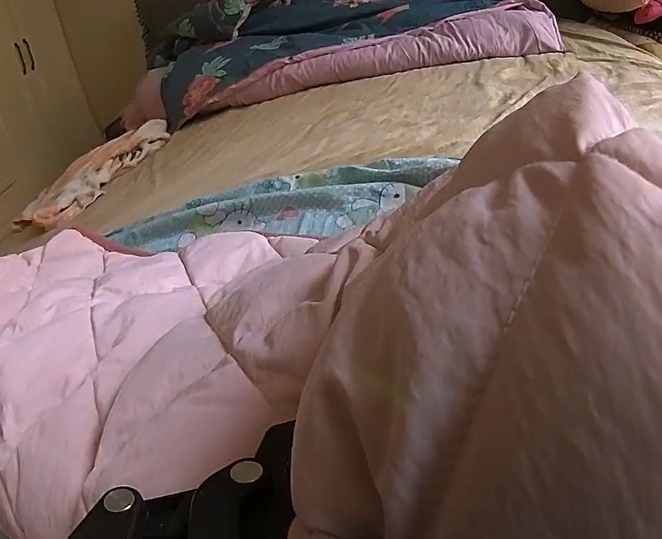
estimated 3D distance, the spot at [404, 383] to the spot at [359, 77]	111 centimeters
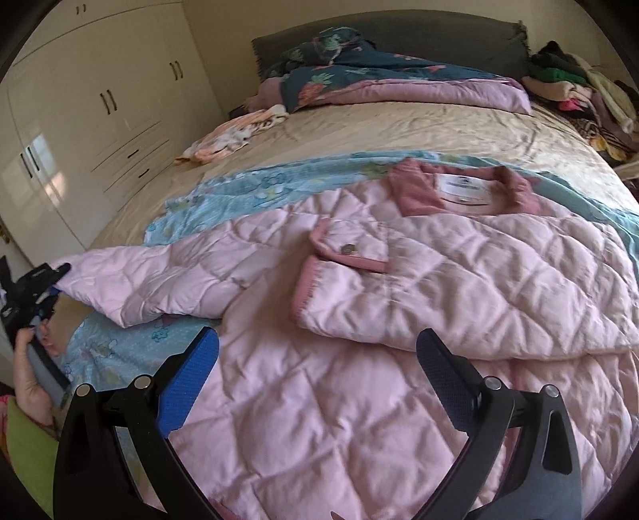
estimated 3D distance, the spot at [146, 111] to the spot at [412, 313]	238 centimeters
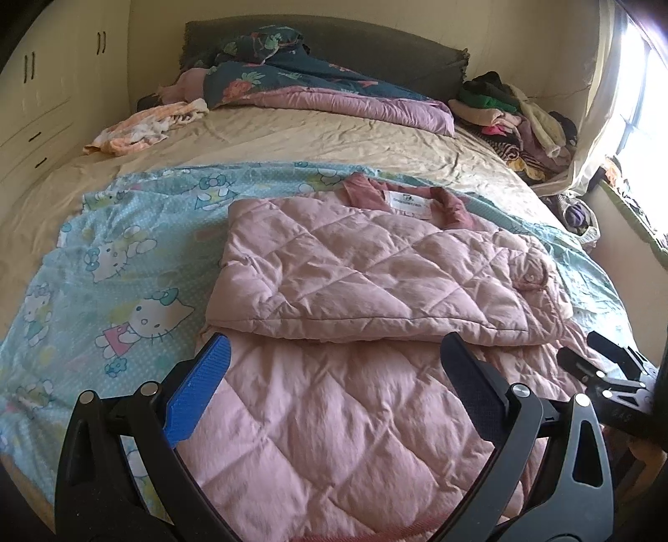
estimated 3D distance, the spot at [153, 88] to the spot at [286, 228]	247 centimeters
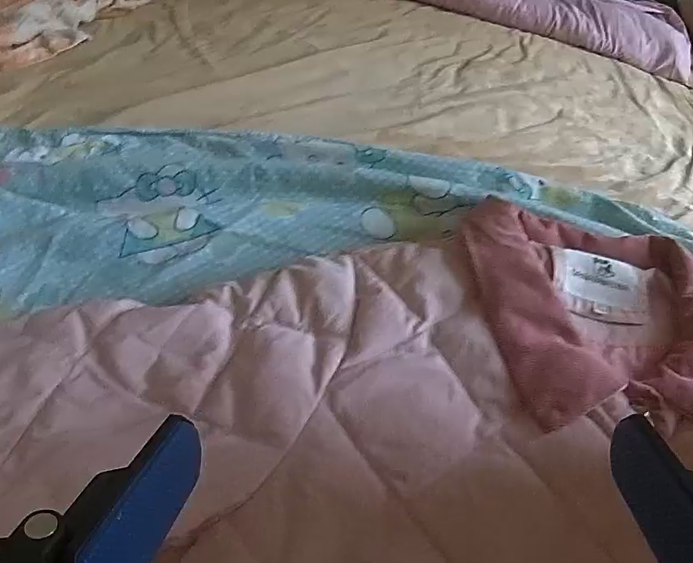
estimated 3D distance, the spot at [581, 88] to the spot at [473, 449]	70 centimeters
